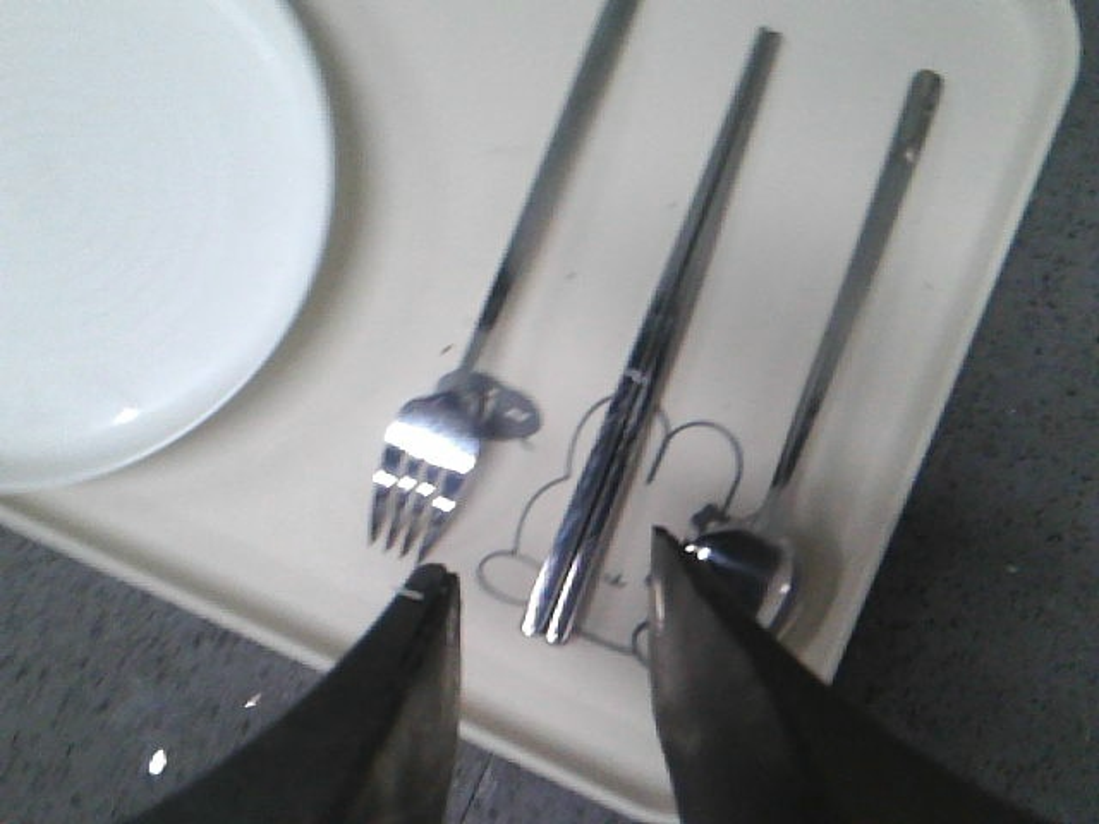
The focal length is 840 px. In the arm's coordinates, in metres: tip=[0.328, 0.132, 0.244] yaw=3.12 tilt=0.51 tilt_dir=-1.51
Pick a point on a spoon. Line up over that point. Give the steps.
Spoon: pixel (752, 558)
Spot straight below the gripper: (584, 569)
Gap right in the picture ≈ 0.046 m
Gap up in the picture ≈ 0.002 m
Picture right, in the arm's axes = (cos(yaw), sin(yaw)) = (cos(3.12), sin(3.12)) = (-1.000, 0.022)
Picture up, in the arm's axes = (-sin(yaw), cos(yaw)) = (-0.022, -1.000)
Move = gap right × picture right + gap up × picture up = 0.046 × (-1.000, 0.022) + 0.002 × (-0.022, -1.000) = (-0.046, -0.001) m
Target = tip + move = (0.328, 0.132) + (-0.046, -0.001) = (0.282, 0.131) m
Distance to move = √((-0.046)² + (-0.001)²) = 0.046 m
Lined up before moving (within 0.02 m)? 0.046 ≥ 0.02, so no
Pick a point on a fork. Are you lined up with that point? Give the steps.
Fork: pixel (433, 436)
Spot straight below the gripper: (584, 569)
Gap right in the picture ≈ -0.042 m
Gap up in the picture ≈ 0.038 m
Picture right, in the arm's axes = (cos(yaw), sin(yaw)) = (cos(3.12), sin(3.12)) = (-1.000, 0.022)
Picture up, in the arm's axes = (-sin(yaw), cos(yaw)) = (-0.022, -1.000)
Move = gap right × picture right + gap up × picture up = -0.042 × (-1.000, 0.022) + 0.038 × (-0.022, -1.000) = (0.041, -0.039) m
Target = tip + move = (0.328, 0.132) + (0.041, -0.039) = (0.369, 0.093) m
Distance to move = √(0.041² + (-0.039)²) = 0.057 m
Lined up (within 0.02 m)? 0.057 ≥ 0.02, so no
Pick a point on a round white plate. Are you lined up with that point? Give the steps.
Round white plate: pixel (165, 129)
Spot straight below the gripper: (584, 569)
Gap right in the picture ≈ -0.117 m
Gap up in the picture ≈ 0.129 m
Picture right, in the arm's axes = (cos(yaw), sin(yaw)) = (cos(3.12), sin(3.12)) = (-1.000, 0.022)
Picture up, in the arm's axes = (-sin(yaw), cos(yaw)) = (-0.022, -1.000)
Move = gap right × picture right + gap up × picture up = -0.117 × (-1.000, 0.022) + 0.129 × (-0.022, -1.000) = (0.114, -0.132) m
Target = tip + move = (0.328, 0.132) + (0.114, -0.132) = (0.442, 0.000) m
Distance to move = √(0.114² + (-0.132)²) = 0.174 m
Lined up (within 0.02 m)? 0.174 ≥ 0.02, so no
